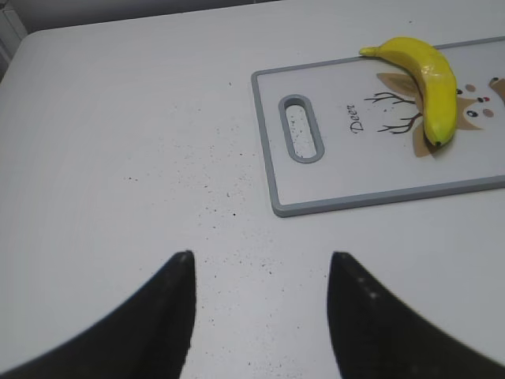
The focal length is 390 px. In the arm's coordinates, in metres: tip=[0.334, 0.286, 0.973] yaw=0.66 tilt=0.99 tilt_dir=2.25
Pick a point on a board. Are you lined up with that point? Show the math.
Board: at (355, 185)
Going straight down, the gripper lands: below the image
Error right in the image ≈ 0.092 m
Error up in the image ≈ 0.178 m
Image right, in the arm's axes = (cos(yaw), sin(yaw)) = (cos(0.66), sin(0.66)) = (0.790, 0.613)
Image up, in the arm's axes = (-sin(yaw), cos(yaw)) = (-0.613, 0.790)
Move = error right · image right + error up · image up = 0.092 · (0.790, 0.613) + 0.178 · (-0.613, 0.790) = (-0.036, 0.197) m
Target = tip + move = (0.334, 0.286) + (-0.036, 0.197) = (0.298, 0.483) m
Distance to move = √((-0.036)² + 0.197²) = 0.200 m
Lined up (within 0.02 m)? 0.200 ≥ 0.02, so no
